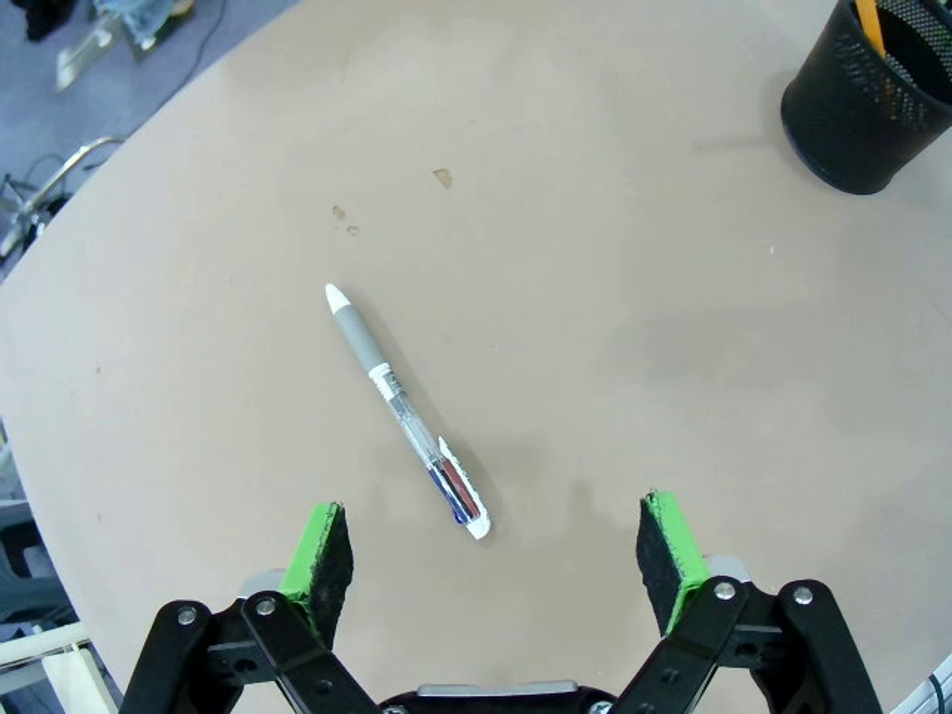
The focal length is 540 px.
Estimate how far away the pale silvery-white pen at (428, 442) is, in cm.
25.4
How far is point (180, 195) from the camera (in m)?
0.287
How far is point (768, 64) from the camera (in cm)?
24.6
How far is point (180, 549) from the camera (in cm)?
26.0
